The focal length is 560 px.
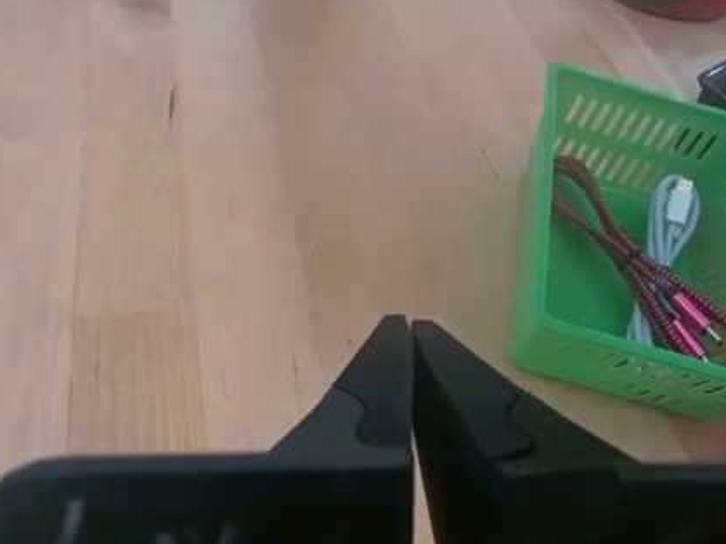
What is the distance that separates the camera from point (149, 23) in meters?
0.329

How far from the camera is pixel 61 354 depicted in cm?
21.0

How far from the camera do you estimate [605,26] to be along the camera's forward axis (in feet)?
1.348

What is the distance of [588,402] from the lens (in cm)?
23.4

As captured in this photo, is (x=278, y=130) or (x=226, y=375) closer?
(x=226, y=375)

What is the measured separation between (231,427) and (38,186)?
14.5 centimetres

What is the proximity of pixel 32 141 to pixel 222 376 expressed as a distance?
0.507 feet

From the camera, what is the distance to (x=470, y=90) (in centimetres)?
34.1

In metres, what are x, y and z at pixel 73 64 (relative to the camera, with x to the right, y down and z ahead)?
(-0.156, -0.112, 0.299)

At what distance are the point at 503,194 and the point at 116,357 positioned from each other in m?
0.200

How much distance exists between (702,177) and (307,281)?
0.682 feet

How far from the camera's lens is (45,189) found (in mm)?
251

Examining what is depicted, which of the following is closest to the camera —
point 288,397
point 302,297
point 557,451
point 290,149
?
point 557,451

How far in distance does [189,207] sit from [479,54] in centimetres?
21.9

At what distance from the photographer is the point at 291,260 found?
25.0 centimetres

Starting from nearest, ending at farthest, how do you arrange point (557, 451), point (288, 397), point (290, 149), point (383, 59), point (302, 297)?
point (557, 451)
point (288, 397)
point (302, 297)
point (290, 149)
point (383, 59)

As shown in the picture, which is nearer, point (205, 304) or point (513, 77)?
point (205, 304)

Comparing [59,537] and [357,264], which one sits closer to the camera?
[59,537]

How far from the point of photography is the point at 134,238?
0.800ft

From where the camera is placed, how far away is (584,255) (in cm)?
27.7

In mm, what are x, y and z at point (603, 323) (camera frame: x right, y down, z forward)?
(110, 23, 256)

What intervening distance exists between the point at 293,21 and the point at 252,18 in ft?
0.085

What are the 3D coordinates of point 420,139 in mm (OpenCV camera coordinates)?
(31, -73, 309)
